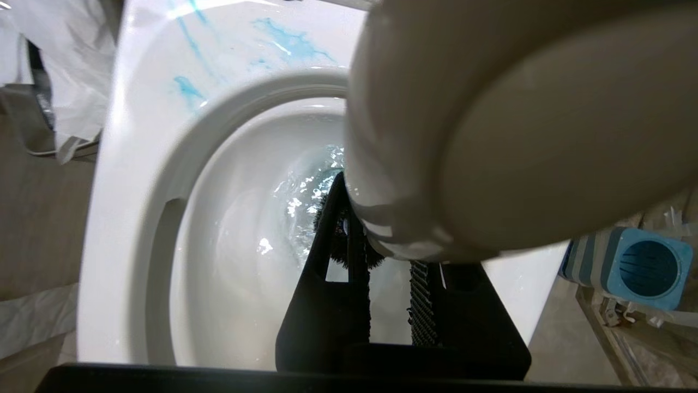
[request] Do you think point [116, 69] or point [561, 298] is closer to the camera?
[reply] point [116, 69]
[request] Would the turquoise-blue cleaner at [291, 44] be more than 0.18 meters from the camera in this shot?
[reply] yes
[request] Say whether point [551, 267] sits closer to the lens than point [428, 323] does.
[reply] no
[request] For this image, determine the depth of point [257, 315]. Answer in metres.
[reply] 0.430
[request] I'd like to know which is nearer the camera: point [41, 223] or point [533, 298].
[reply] point [533, 298]
